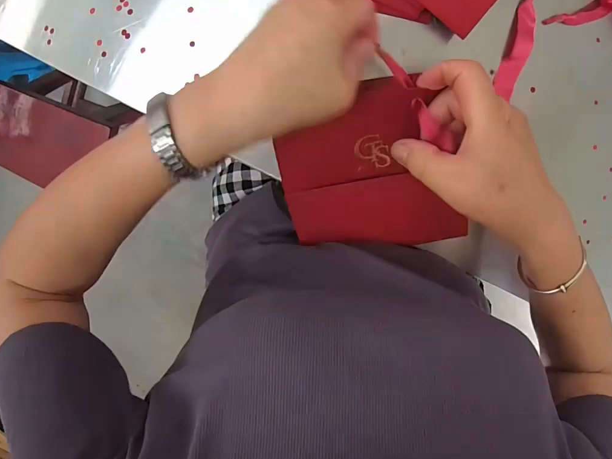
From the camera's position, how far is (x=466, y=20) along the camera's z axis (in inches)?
8.51

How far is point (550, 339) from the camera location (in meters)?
0.256

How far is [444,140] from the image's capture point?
234 millimetres

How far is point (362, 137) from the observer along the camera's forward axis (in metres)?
0.256

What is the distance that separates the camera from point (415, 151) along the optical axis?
8.99 inches

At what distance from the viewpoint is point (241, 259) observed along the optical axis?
31.5 centimetres

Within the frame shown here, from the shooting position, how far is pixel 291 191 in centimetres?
28.0

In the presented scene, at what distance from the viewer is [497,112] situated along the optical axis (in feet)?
0.621

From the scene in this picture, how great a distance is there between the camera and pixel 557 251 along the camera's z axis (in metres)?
0.202
